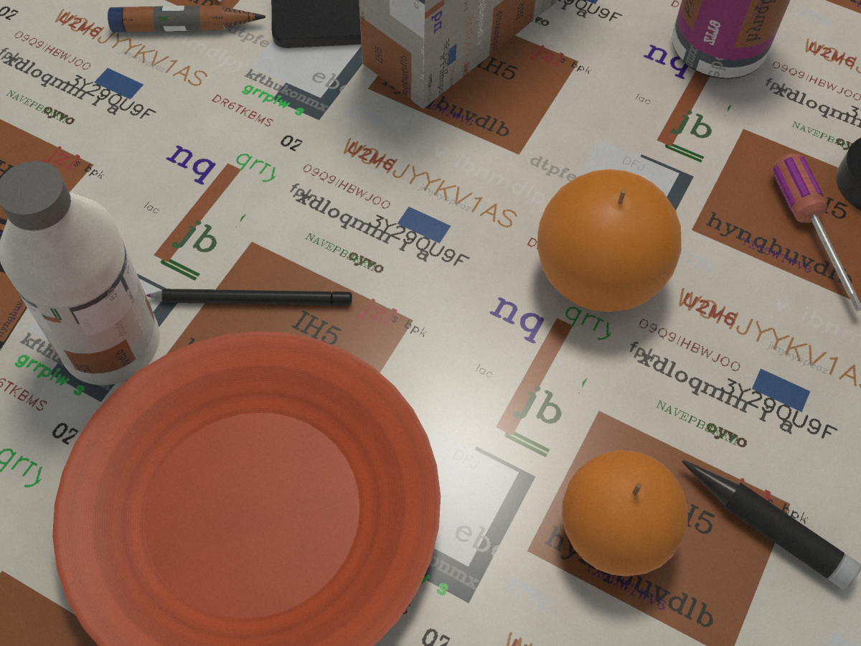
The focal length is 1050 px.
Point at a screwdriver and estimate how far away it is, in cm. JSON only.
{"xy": [808, 207], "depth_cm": 64.3}
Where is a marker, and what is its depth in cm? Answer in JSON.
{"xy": [176, 18], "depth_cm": 71.5}
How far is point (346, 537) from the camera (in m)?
0.552
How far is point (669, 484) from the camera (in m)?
0.517
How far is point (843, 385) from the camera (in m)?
0.605
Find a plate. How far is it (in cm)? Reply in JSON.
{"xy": [247, 500], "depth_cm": 56.0}
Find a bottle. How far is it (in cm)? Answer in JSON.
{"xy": [75, 276], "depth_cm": 50.6}
